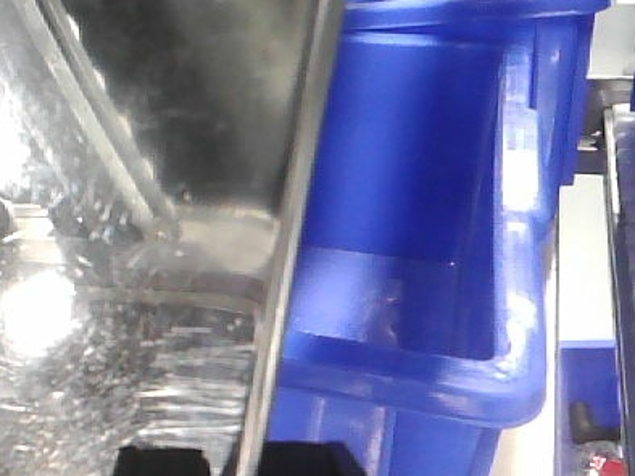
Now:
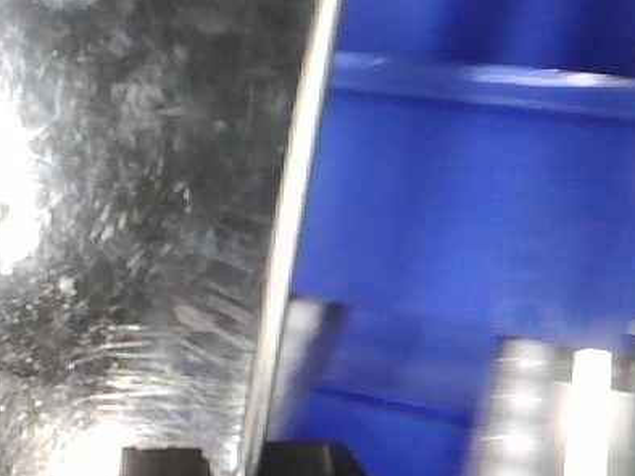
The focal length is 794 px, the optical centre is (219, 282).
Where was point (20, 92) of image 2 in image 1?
[20, 93]
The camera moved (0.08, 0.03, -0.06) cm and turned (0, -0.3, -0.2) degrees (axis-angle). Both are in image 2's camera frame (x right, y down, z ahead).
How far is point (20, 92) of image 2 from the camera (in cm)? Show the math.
In image 1: (20, 93)
Lens distortion: small
Without the rotation = (20, 93) rotated by (0, 0.3, 0.2) degrees = (25, 93)
Shift in x = 25 - 20 = 5 px, too small to triangulate
Estimated depth ~ 17.3 cm
